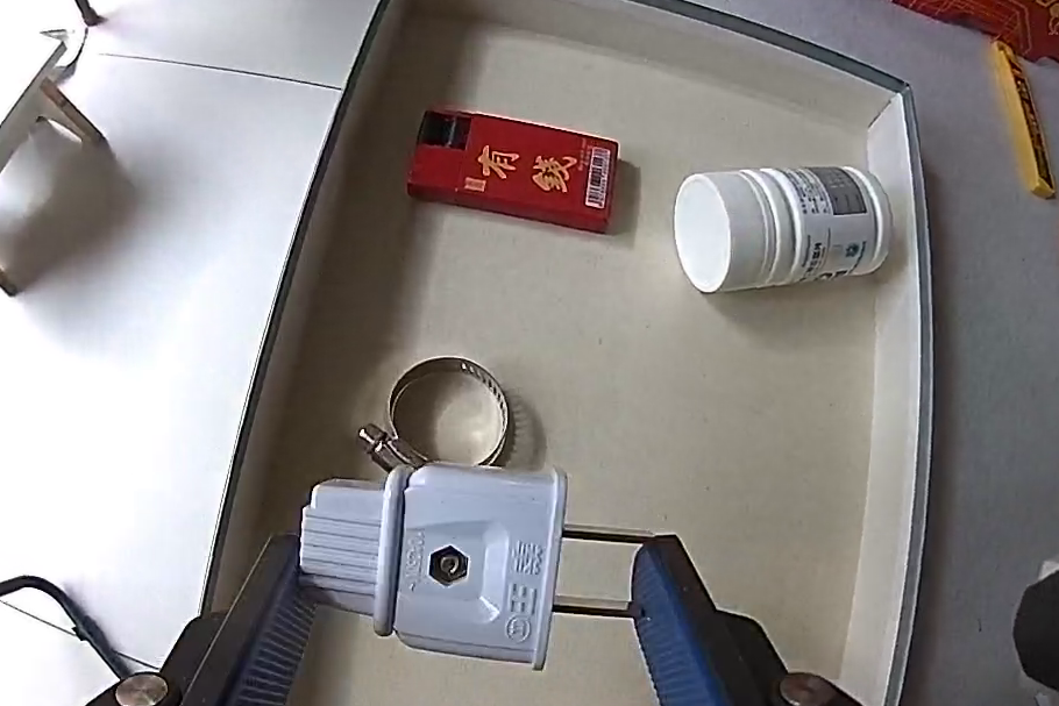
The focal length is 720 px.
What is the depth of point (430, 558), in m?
0.107
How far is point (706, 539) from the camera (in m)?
0.216
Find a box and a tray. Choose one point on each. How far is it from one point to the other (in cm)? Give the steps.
Box: pixel (492, 164), depth ≈ 23.0 cm
Tray: pixel (758, 426), depth ≈ 22.7 cm
Gap across the image ≈ 12.5 cm
Depth gap = 23.0 - 22.7 = 0.3 cm
Total distance = √(gap across the image² + depth gap²) = √(12.5² + 0.3²) = 12.5 cm
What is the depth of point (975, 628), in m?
0.218
